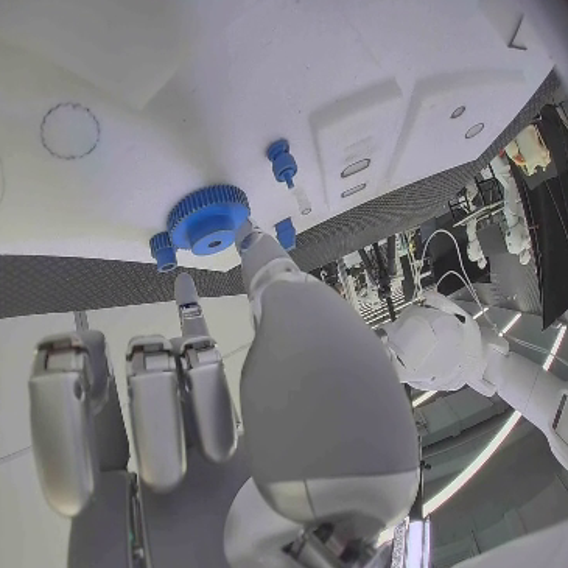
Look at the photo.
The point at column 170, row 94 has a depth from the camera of 6cm.
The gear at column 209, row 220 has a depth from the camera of 13cm.
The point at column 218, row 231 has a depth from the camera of 13cm.
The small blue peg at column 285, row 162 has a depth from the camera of 11cm.
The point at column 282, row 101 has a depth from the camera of 8cm.
